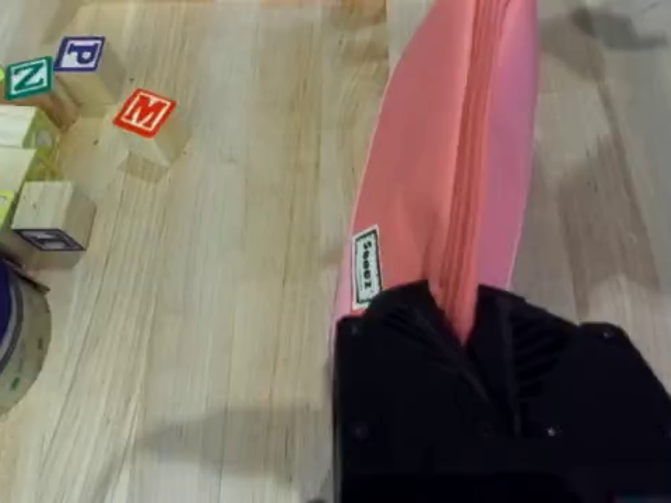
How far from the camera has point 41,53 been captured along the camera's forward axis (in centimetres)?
36.4

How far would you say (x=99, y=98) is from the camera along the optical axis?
0.332m

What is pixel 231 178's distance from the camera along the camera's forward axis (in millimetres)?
314

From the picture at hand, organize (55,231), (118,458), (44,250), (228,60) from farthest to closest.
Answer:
(228,60) → (44,250) → (55,231) → (118,458)

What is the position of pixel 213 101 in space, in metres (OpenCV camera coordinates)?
(-0.082, -0.100, 0.339)

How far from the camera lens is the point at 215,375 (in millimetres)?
265

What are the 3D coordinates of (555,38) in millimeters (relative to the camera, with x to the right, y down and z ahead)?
(148, -143, 347)

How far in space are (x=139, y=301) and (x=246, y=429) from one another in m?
0.095

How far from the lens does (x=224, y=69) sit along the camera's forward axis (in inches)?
13.77

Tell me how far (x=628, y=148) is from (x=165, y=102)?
277 millimetres

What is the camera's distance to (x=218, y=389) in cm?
26.2

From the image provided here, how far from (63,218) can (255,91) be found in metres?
0.146

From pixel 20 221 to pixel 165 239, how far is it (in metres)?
0.076

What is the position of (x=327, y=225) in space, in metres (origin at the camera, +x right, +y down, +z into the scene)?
(-0.005, -0.015, 0.297)

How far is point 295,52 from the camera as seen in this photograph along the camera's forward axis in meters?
0.352

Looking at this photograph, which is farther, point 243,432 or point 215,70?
point 215,70

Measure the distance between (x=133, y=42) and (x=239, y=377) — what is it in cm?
25.7

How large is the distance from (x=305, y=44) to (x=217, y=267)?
0.568 feet

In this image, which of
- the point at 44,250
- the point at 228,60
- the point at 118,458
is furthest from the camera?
the point at 228,60

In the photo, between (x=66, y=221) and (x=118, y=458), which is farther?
(x=66, y=221)

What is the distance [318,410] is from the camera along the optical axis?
0.839ft

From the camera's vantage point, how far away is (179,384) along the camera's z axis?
0.865 ft

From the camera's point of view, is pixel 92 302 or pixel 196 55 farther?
pixel 196 55
